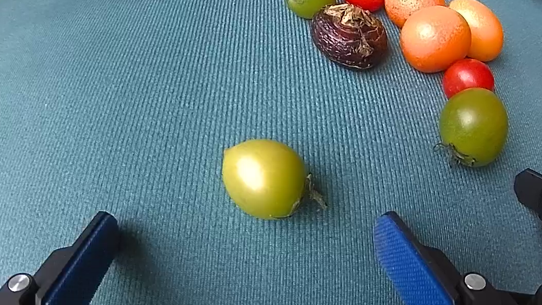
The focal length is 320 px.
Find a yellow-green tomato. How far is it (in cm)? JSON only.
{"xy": [264, 179], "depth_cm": 10.0}
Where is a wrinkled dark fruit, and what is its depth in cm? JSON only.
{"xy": [349, 35], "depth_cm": 14.3}
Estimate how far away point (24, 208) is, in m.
0.115
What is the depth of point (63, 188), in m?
0.121
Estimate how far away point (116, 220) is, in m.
0.109
